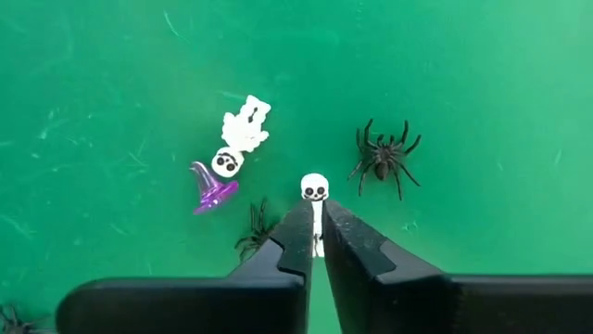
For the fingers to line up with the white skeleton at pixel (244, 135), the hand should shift 3 cm to the left.
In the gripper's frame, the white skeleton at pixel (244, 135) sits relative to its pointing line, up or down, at 2 cm up.
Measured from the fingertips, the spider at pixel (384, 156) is 4 cm away.
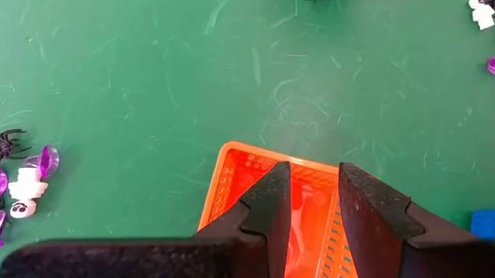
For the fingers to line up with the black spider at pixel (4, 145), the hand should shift 22 cm to the left.
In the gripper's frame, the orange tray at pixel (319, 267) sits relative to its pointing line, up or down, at 14 cm down.
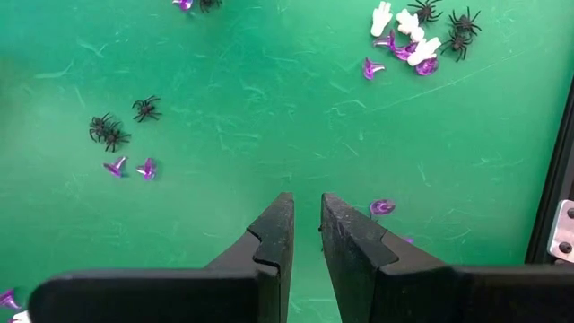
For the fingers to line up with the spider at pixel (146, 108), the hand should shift 16 cm to the left.
